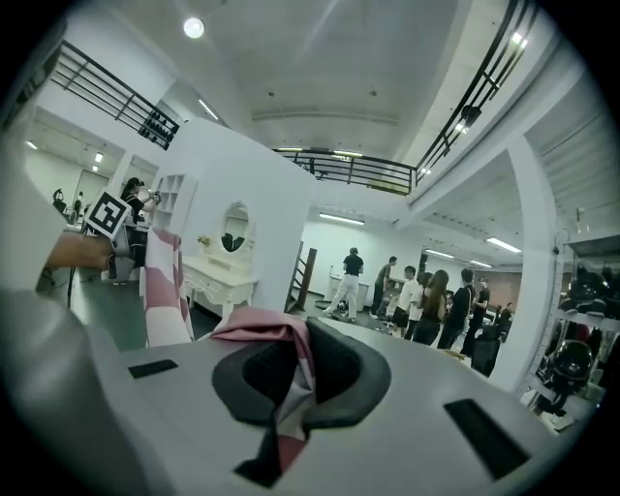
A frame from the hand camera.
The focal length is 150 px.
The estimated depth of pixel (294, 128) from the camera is 17 feet.
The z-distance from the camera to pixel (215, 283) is 4 feet.
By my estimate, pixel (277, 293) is 5 feet from the camera.
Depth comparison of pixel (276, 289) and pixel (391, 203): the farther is pixel (391, 203).
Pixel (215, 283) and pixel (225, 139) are 7 feet apart.
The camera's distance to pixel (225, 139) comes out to 6 feet.
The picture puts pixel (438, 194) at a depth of 6 feet.
